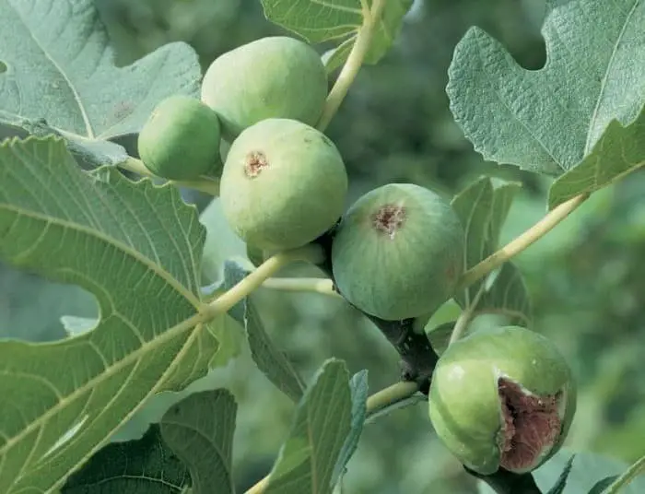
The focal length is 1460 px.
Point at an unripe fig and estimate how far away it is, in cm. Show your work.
Pixel: (502, 400)
Opposite edges: (471, 468), (533, 332)
Span in the image = sqrt((533 - 471)^2 + (468 - 332)^2) = 149 px
Actual span ≈ 4.6 cm
Distance from the camera = focal length * actual span / span in the image = 1460 * 4.6 / 149 = 45.1 cm
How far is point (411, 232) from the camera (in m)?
0.44
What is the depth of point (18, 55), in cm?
56.0
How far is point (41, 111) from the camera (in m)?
0.54
